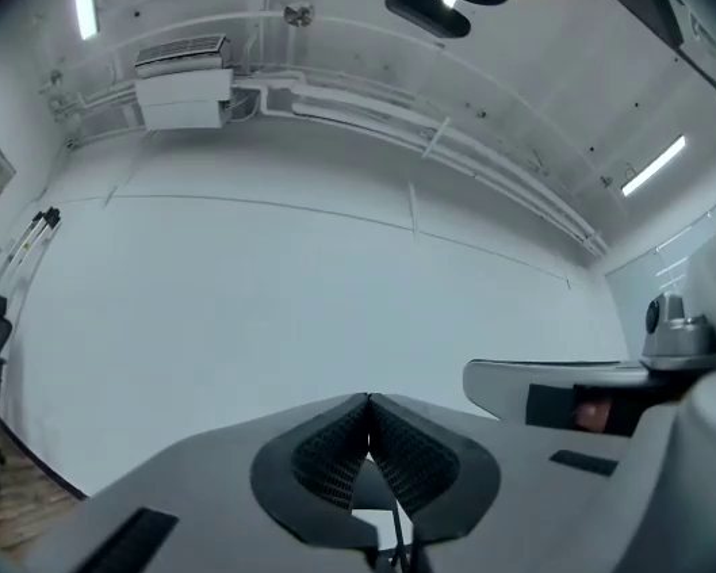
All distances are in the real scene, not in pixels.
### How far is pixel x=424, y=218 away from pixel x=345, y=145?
3 feet.

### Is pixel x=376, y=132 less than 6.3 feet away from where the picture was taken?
Yes.

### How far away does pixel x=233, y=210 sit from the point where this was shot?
4 feet.

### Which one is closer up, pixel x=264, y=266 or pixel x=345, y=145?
Pixel x=264, y=266.

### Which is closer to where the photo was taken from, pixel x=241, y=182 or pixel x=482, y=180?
Pixel x=241, y=182.

